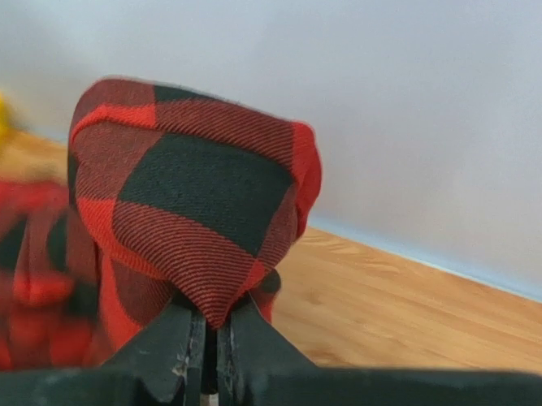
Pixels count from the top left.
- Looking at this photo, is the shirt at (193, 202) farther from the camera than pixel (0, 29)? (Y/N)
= N
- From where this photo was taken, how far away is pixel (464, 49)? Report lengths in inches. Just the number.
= 15.3
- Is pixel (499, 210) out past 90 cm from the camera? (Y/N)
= N
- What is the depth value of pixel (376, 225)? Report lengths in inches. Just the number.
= 24.3
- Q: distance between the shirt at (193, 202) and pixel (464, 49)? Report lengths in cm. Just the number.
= 33.1
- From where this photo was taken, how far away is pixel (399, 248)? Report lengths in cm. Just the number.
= 63.8
